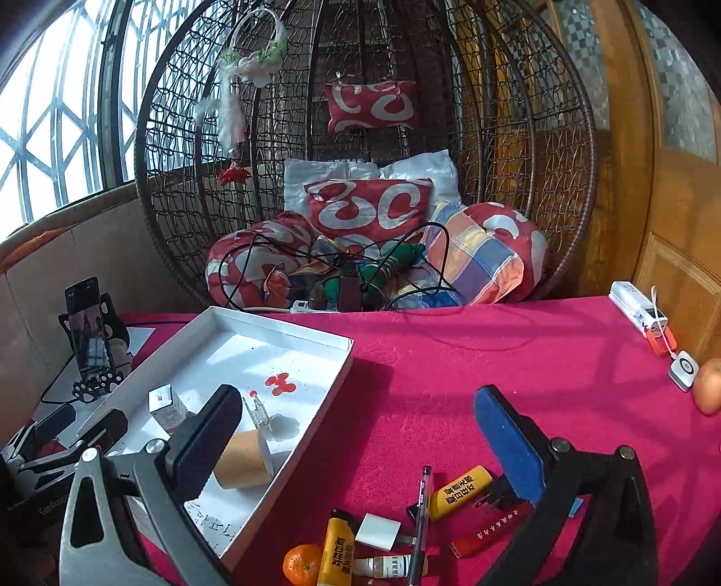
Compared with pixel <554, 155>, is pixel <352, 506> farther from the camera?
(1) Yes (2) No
2
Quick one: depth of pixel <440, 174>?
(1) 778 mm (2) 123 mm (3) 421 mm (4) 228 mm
1
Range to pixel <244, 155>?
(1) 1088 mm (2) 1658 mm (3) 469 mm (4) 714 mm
4
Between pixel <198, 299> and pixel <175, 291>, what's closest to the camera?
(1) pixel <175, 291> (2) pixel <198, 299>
2
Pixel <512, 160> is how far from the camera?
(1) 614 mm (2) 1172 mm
1
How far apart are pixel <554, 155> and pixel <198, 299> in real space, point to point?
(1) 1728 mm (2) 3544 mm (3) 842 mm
3
